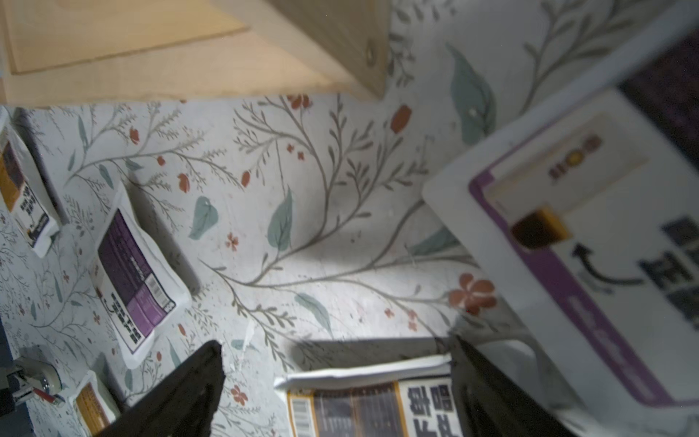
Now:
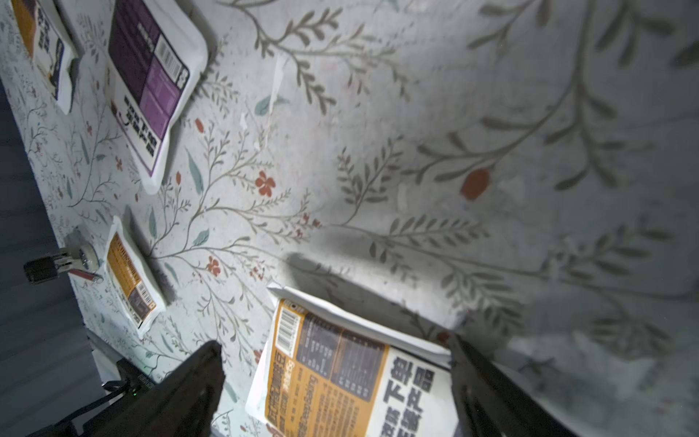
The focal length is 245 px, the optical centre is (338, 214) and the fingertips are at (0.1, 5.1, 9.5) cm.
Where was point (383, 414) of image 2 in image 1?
out of view
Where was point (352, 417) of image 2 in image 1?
out of view
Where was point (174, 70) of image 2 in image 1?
[162, 300]
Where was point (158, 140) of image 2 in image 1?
[143, 336]
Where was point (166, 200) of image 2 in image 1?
[145, 367]
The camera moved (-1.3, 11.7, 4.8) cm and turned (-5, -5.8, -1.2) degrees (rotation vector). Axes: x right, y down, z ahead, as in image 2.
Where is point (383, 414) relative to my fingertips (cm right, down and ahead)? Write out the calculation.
Match in image 1: out of view, so can't triangulate
Depth ~ 10.4 cm
Right of the camera ~ 1.9 cm
Down from the camera ~ 8.0 cm
From the fingertips = (right, down, depth) - fingertips = (1.9, 8.0, 10.4) - (0.1, 5.1, 9.5) = (1.8, 2.9, 0.9) cm
Is that point where the fingertips would close? no
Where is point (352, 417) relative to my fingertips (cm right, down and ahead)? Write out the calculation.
Match in image 1: out of view, so can't triangulate
Depth ~ 11.0 cm
Right of the camera ~ 0.6 cm
Down from the camera ~ 8.5 cm
From the fingertips = (right, down, depth) - fingertips = (0.6, 8.5, 11.0) - (0.1, 5.1, 9.5) = (0.5, 3.4, 1.5) cm
Is that point where the fingertips would close? no
